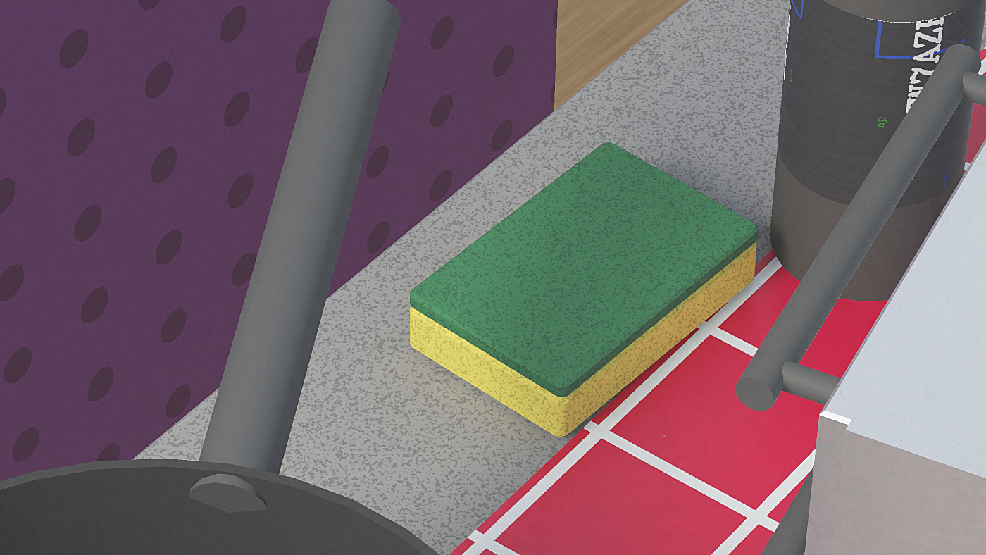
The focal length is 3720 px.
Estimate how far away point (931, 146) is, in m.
1.025
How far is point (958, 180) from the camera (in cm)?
117.9
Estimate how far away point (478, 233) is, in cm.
121.5
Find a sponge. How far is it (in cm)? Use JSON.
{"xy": [582, 287], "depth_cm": 116.0}
